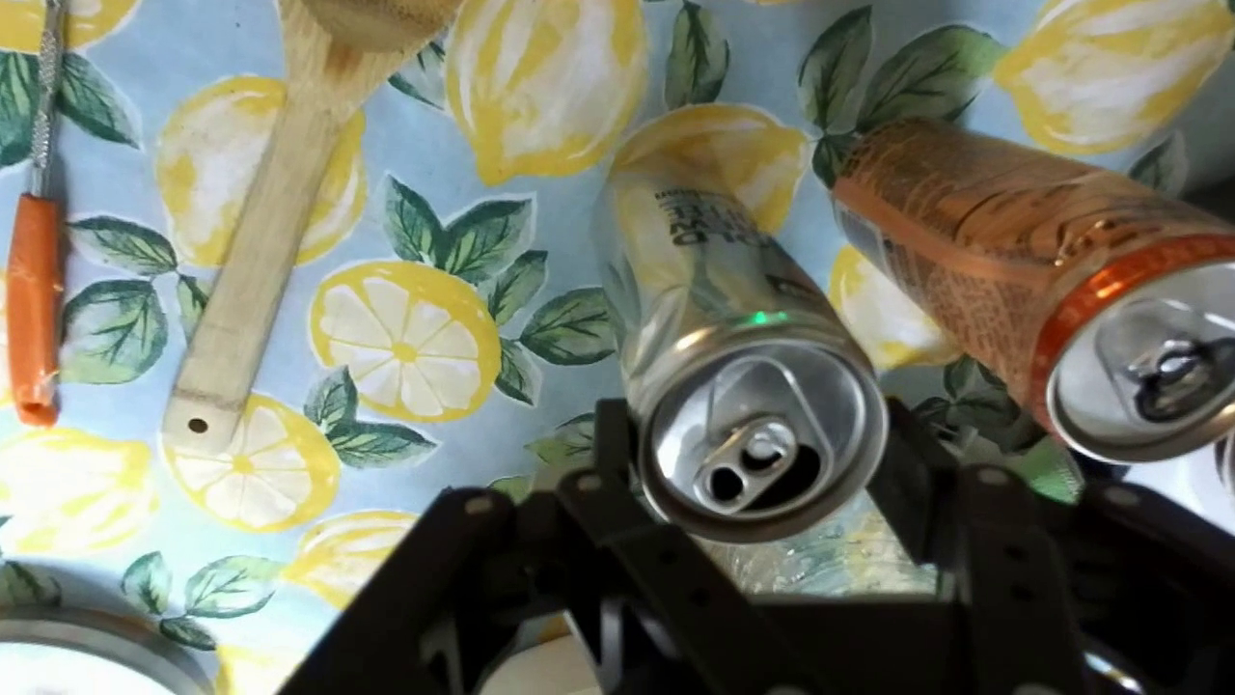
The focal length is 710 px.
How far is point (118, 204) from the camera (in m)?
0.26
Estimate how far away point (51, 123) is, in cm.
24.6
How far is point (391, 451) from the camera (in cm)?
32.4
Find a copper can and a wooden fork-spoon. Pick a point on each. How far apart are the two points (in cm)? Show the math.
Copper can: pixel (1042, 232), depth ≈ 16.8 cm
Wooden fork-spoon: pixel (252, 262), depth ≈ 27.1 cm
Offset across the image ≈ 24.1 cm
Depth offset = 27.1 - 16.8 = 10.3 cm
Straight-line distance = √(offset across the image² + depth offset²) = √(24.1² + 10.3²) = 26.2 cm
